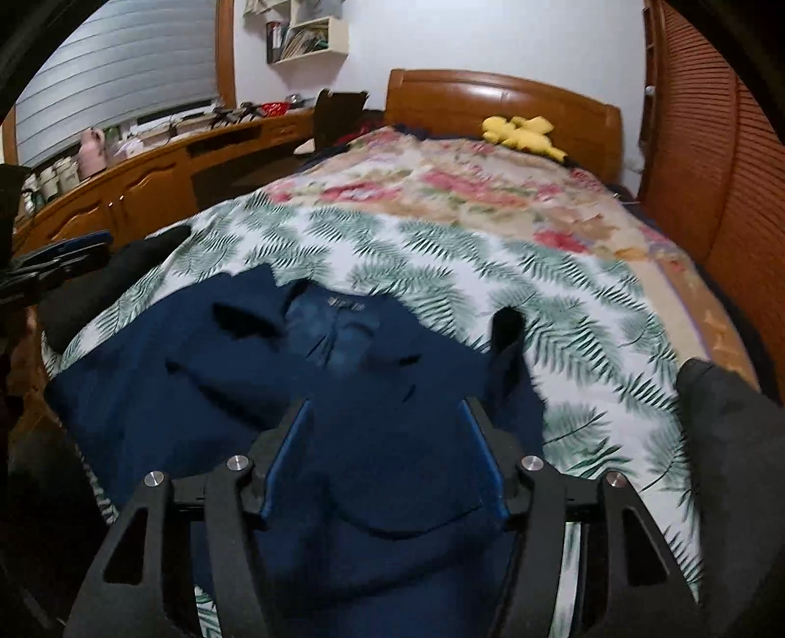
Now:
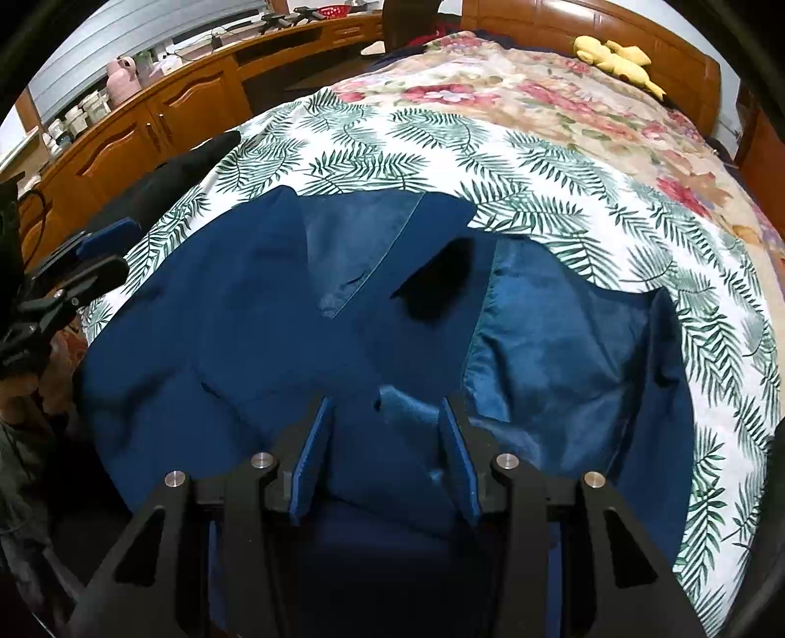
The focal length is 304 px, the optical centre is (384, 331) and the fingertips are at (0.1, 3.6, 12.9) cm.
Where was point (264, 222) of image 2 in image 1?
[209, 295]
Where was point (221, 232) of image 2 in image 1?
[176, 303]
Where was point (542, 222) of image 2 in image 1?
[414, 284]
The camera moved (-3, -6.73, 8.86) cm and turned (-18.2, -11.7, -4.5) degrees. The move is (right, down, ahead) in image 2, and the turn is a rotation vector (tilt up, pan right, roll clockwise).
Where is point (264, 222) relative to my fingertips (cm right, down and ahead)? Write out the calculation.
Same point in image 1: (209, 295)
Lens distortion: too large to triangulate
Estimated depth ≈ 24.2 cm
Right of the camera ≈ -10.7 cm
Down from the camera ≈ -9.7 cm
Offset = (right, down, depth) - fingertips = (-10.7, -9.7, 24.2) - (0.1, 3.6, 12.9) = (-10.8, -13.3, 11.3) cm
Would closing now pinch that exact spot? no
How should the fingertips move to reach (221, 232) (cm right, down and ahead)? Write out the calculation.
Same point in image 1: (176, 303)
Lens distortion: too large to triangulate
Estimated depth ≈ 23.5 cm
Right of the camera ≈ -14.8 cm
Down from the camera ≈ -8.9 cm
Offset = (right, down, depth) - fingertips = (-14.8, -8.9, 23.5) - (0.1, 3.6, 12.9) = (-14.9, -12.5, 10.6) cm
Would closing now pinch that exact spot? no
